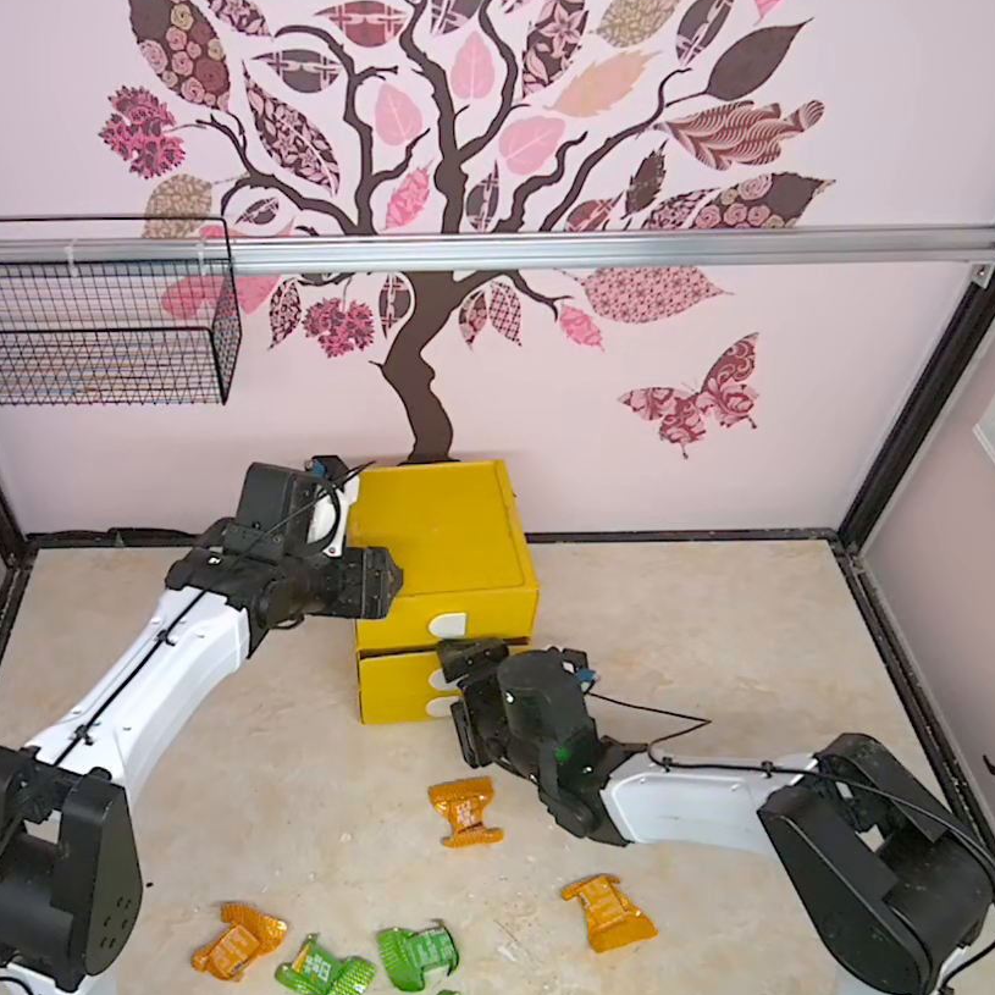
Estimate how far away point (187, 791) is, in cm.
99.9
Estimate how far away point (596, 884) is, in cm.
90.0
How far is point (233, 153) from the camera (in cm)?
90.2
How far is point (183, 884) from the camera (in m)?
0.921
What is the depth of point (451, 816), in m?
0.961
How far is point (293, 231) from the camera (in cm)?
96.5
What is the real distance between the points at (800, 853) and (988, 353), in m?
0.801
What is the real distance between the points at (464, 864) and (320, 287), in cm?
66.4
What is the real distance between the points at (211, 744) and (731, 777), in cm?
62.1
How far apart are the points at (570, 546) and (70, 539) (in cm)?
71.2
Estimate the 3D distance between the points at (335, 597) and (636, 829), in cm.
32.2
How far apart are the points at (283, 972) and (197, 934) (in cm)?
9.9
